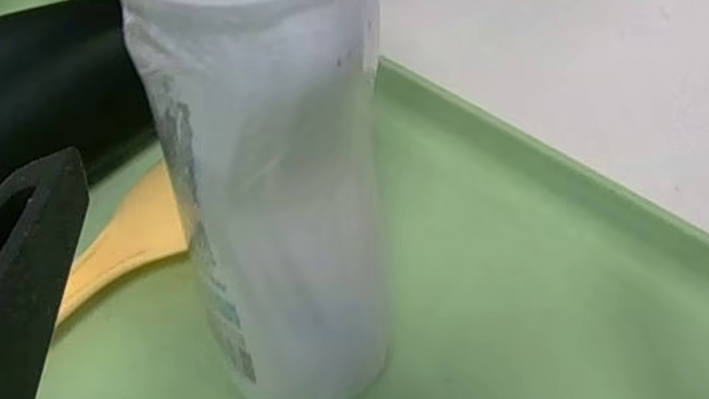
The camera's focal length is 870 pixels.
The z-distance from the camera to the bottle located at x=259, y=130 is 0.131 metres.
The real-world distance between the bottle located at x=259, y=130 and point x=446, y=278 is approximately 0.115 metres.
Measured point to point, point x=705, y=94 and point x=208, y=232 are 0.196 metres apart.
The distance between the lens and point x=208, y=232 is 0.153 metres.
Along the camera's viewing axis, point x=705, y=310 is 0.226 metres out.
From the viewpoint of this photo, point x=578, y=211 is 0.248 metres away.
